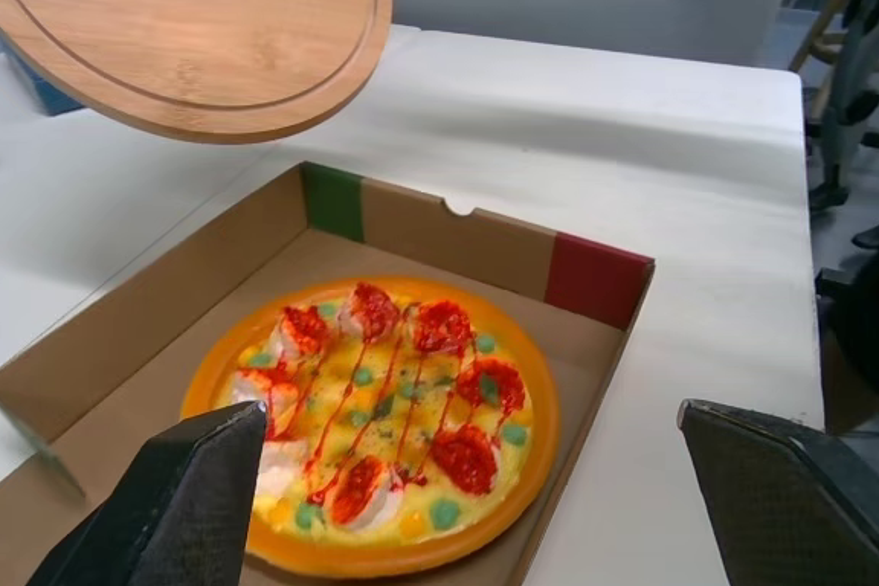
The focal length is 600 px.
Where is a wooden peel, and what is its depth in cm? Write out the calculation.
Pixel: (215, 69)
Endpoints: (38, 70), (371, 70)
Size in the image = 371 - 38 = 333 px
Physical size ≈ 15.1 cm
Distance = focal length * physical size / size in the image = 600 * 15.1 / 333 = 27.2 cm
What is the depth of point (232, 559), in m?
0.084
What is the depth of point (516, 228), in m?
0.320
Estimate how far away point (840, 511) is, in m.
0.064
